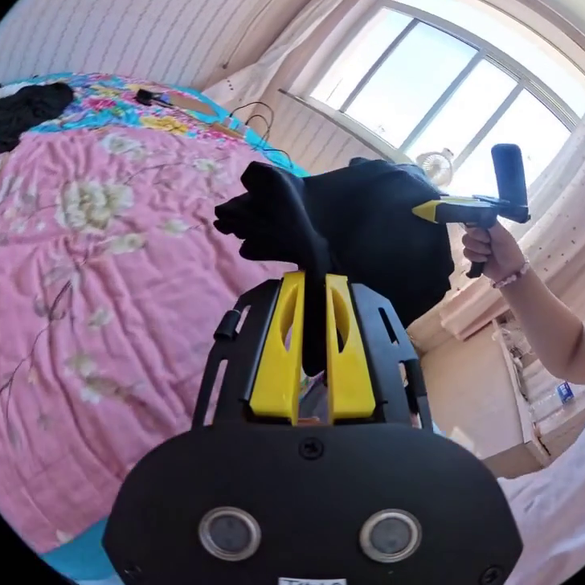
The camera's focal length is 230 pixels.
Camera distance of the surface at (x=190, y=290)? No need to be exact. About 34 centimeters.
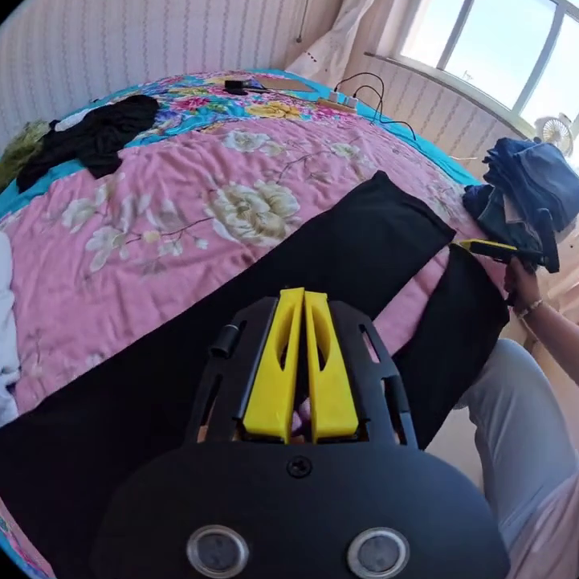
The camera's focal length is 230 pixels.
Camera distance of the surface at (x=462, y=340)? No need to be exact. About 32 centimeters.
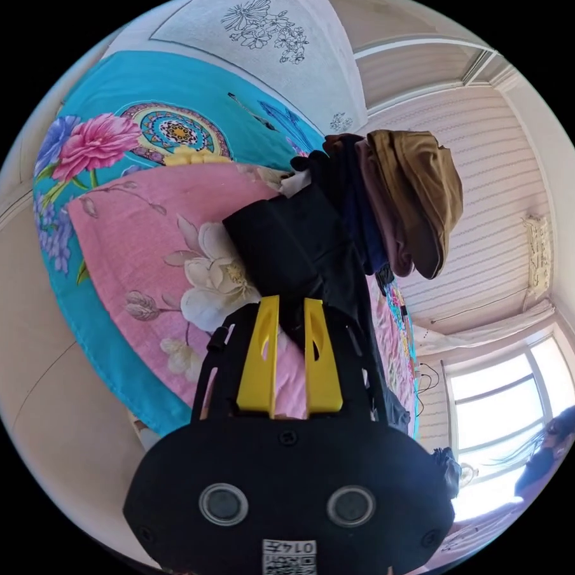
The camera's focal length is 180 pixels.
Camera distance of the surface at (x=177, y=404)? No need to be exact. About 13 centimeters.
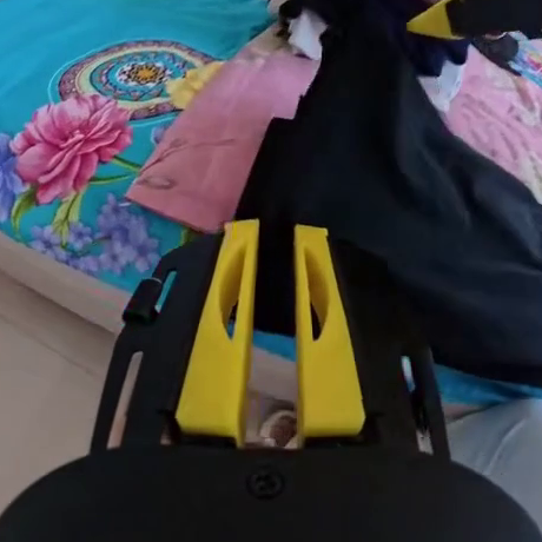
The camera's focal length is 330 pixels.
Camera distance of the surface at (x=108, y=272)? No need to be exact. About 29 centimeters.
